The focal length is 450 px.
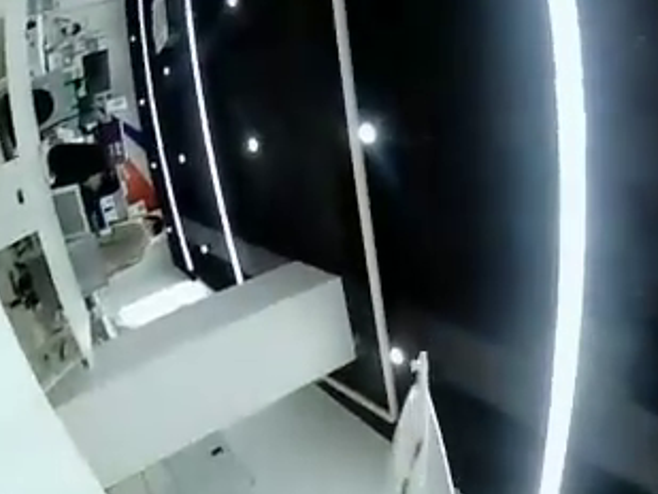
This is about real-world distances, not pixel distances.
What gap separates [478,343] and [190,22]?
4599 millimetres

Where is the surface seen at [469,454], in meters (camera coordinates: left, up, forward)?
(-0.963, -1.436, 2.780)

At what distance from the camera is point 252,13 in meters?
3.62

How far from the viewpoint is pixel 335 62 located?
9.589 ft

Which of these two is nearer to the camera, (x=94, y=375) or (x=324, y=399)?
(x=94, y=375)

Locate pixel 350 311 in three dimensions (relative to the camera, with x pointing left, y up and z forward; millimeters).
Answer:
(-164, -503, 3466)

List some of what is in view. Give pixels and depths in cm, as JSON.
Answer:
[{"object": "long white counter block", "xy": [211, 365], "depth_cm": 276.2}]

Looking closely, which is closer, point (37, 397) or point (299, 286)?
point (37, 397)

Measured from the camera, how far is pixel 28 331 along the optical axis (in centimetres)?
294.0

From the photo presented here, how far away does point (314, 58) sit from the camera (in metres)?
3.09

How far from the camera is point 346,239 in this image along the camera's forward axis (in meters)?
3.29

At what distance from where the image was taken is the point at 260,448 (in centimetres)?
343.6

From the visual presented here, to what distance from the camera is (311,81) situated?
317.7 centimetres

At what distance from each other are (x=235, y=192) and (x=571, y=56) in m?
3.77

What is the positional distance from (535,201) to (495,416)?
1396 millimetres

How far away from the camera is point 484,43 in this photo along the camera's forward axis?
1.97 m

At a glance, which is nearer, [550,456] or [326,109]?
[550,456]

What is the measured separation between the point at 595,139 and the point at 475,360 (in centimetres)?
151.0
